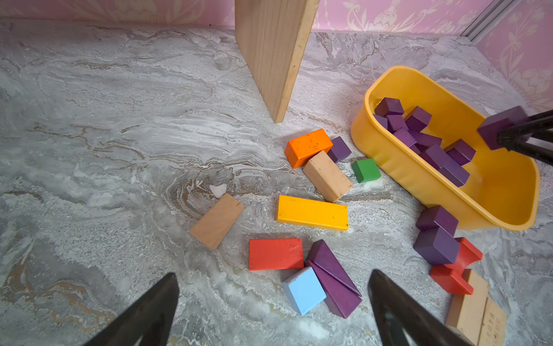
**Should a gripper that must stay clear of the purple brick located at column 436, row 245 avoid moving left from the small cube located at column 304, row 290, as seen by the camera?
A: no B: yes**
A

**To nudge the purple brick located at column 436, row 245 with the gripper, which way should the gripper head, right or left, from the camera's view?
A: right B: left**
A

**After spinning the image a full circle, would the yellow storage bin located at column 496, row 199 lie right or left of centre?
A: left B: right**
B

